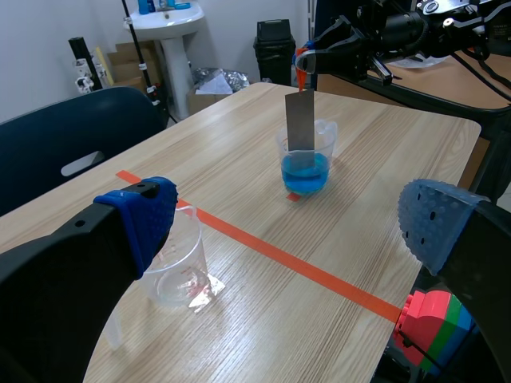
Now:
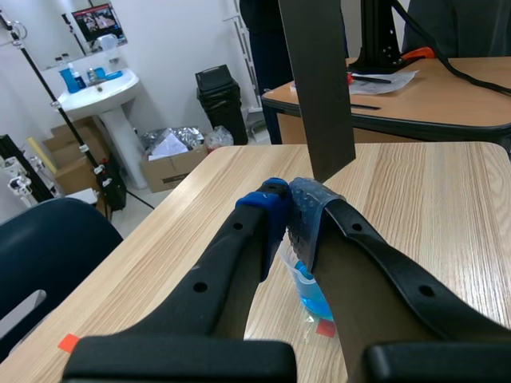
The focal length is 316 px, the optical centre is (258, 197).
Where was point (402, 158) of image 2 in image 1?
[399, 118]
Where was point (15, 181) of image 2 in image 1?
[81, 80]
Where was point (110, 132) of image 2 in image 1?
[167, 59]
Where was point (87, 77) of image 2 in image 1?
[158, 2]
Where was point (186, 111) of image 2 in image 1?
[240, 57]
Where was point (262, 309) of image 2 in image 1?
[255, 181]
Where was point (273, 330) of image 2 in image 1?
[258, 192]
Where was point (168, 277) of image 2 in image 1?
[196, 153]
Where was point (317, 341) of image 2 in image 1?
[285, 201]
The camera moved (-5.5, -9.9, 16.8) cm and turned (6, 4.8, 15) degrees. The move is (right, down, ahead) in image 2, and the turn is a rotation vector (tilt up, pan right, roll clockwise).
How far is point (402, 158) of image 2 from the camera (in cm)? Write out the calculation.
Same point in image 1: (399, 118)
Lens distortion: small
With the camera's turn undone = (399, 118) rotated by (-6, -4.8, -15) degrees = (346, 125)
Shift in x = 346 - 402 = -56 px
Pixels from centre = 346 - 258 = 88 px
Depth = (focal length · move right - pixels from centre · move ahead) / shift = (316 · (-5.5) - 88 · 16.8) / (-56) = (-1738 - 1478.4) / (-56) = -3216.4 / (-56) = 57.4 cm
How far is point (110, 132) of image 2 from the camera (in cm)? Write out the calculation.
Same point in image 1: (167, 59)
Lens distortion: small
With the camera's turn undone = (167, 59) rotated by (-6, -4.8, -15) degrees = (113, 124)
Shift in y = 124 - 132 = -8 px, too small to triangulate
Depth by eye ≈ 225.7 cm
